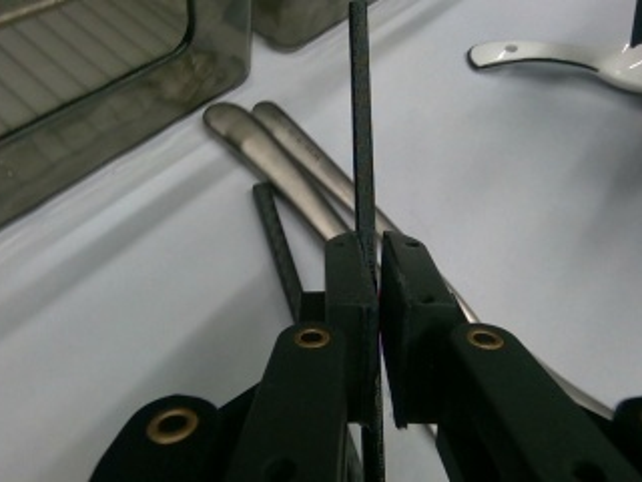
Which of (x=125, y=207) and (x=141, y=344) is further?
(x=125, y=207)

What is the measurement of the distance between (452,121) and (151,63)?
0.132 meters

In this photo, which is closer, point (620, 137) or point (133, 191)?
point (133, 191)

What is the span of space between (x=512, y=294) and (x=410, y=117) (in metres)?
0.091

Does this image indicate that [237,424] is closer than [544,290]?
Yes

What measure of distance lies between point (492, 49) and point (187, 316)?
0.197 m

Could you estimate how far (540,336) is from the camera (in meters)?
0.155

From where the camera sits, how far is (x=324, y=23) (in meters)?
0.212

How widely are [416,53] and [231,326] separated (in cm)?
17.0

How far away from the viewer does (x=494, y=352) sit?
0.214ft

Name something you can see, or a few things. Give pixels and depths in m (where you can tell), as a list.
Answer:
- black chopstick [362,121]
- white spoon [600,63]: 0.223 m

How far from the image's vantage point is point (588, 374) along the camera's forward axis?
15.0cm

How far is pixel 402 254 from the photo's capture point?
0.293 ft

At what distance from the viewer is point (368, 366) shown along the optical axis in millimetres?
78

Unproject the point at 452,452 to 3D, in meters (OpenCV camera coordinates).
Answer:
(0.021, 0.034, 0.070)

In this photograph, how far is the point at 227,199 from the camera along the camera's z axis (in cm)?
16.1

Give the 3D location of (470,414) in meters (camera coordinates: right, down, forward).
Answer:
(0.021, 0.025, 0.061)

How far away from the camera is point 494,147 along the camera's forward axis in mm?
199
